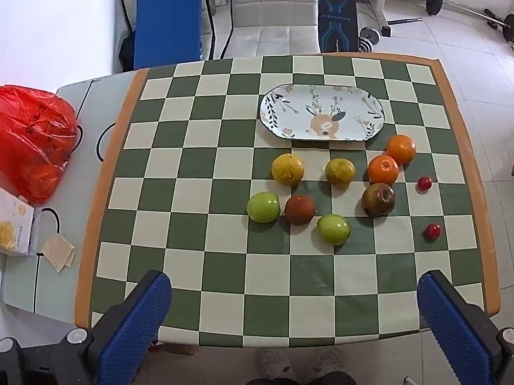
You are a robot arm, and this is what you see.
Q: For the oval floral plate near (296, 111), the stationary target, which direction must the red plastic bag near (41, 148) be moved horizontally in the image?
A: Right.
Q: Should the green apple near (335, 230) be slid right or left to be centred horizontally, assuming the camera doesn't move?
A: Left.
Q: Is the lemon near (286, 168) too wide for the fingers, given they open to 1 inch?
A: Yes.
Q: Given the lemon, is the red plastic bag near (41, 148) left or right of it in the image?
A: Left.
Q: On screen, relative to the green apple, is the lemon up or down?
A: Up.
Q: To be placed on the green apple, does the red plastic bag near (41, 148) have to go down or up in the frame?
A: Down.
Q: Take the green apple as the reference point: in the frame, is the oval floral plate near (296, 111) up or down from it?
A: Up.
